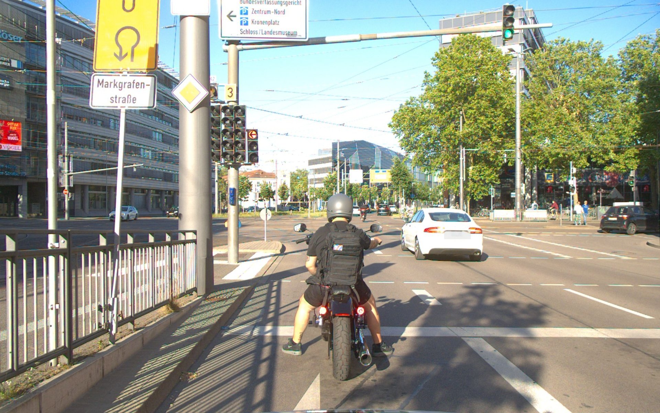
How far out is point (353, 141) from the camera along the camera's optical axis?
36.6 m

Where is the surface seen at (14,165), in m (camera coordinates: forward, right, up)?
(66.49, -38.49, 4.36)

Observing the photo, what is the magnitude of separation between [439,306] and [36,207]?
7551 cm

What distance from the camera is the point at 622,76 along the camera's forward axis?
67075 mm

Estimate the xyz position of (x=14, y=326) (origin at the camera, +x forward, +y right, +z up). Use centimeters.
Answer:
(329, -190, -69)

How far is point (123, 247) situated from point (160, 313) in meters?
15.2

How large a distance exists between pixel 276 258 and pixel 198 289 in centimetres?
702

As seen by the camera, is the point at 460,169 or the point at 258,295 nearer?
the point at 258,295

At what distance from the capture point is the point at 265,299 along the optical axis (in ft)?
29.2

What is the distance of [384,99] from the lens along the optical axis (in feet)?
78.0

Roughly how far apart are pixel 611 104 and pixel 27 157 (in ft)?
226

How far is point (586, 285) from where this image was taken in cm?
1098

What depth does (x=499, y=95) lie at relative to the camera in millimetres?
60435

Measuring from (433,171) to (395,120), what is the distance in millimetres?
7836

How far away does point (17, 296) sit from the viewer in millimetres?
3393

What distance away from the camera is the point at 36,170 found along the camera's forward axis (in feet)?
237

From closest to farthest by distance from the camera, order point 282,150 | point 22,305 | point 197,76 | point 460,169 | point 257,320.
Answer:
1. point 22,305
2. point 257,320
3. point 197,76
4. point 282,150
5. point 460,169

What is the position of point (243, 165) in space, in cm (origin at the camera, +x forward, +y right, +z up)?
(1405, -233, 90)

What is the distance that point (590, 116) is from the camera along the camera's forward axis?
202 feet

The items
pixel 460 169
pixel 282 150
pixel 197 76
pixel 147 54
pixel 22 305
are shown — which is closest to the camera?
pixel 22 305

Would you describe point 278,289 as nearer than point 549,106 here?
Yes

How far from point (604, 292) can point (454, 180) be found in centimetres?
5764
